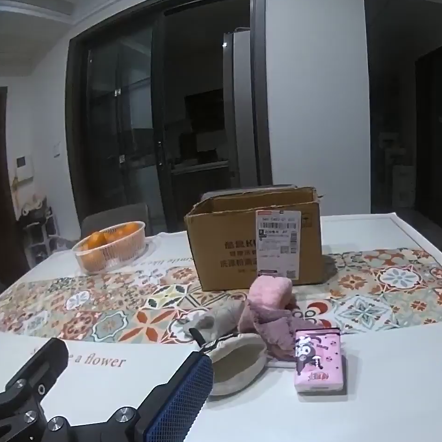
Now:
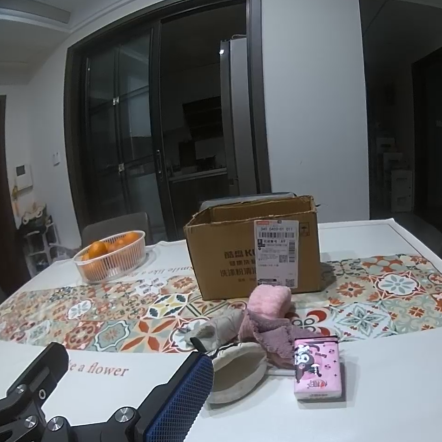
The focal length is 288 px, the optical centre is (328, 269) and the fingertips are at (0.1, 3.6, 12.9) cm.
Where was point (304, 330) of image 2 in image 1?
[305, 322]
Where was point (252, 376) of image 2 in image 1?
[252, 367]
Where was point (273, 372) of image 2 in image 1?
[273, 363]
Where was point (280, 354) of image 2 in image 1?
[281, 346]
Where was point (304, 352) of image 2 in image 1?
[305, 343]
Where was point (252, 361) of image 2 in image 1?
[252, 353]
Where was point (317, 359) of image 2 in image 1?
[319, 351]
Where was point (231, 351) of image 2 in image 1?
[231, 342]
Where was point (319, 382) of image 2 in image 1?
[320, 374]
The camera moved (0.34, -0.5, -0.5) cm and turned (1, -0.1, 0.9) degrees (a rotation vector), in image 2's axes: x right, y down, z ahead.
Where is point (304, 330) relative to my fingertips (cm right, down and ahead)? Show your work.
In image 1: (305, 322)
Lens distortion: small
With the camera's turn undone = (305, 322) rotated by (-1, 0.1, -0.9) degrees = (306, 328)
Parallax in x = 306 − 304 = 2 px, too small to triangulate
Depth ≈ 36.4 cm
Right of the camera ≈ -3.2 cm
Down from the camera ≈ 7.9 cm
From the fingertips = (right, down, depth) − fingertips = (-3.2, 7.9, 36.4) − (0.1, 3.6, 12.9) = (-3.3, 4.3, 23.5) cm
Would closing now pinch that exact spot? no
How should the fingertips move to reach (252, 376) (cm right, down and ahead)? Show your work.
In image 1: (252, 367)
Lens distortion: too large to triangulate
Depth ≈ 31.7 cm
Right of the camera ≈ -9.1 cm
Down from the camera ≈ 12.7 cm
From the fingertips = (right, down, depth) − fingertips = (-9.1, 12.7, 31.7) − (0.1, 3.6, 12.9) = (-9.2, 9.1, 18.8) cm
Would closing now pinch that exact spot? no
